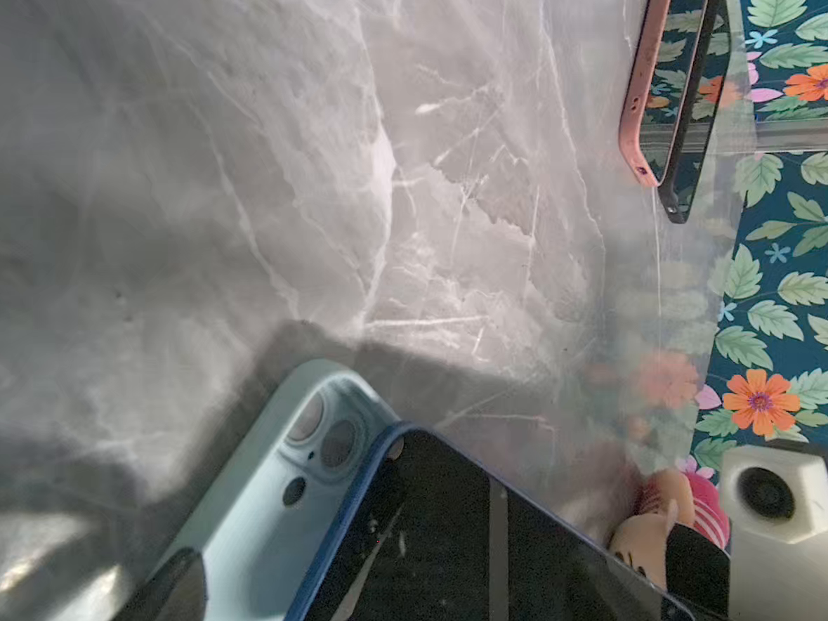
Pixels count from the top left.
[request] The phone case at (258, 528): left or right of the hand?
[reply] Left
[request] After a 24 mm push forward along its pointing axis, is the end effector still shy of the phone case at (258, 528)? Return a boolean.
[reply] False
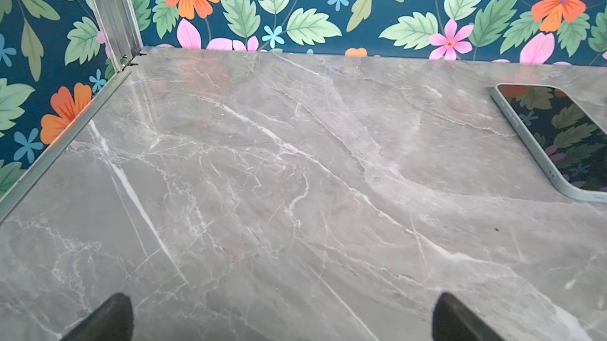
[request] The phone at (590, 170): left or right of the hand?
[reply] Right
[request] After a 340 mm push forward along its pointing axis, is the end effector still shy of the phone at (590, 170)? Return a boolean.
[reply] False
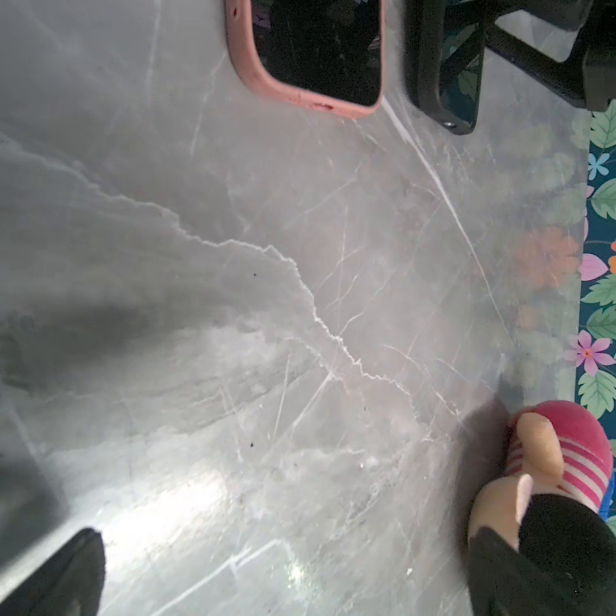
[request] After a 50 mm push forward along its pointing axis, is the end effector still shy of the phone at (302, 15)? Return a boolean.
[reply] True
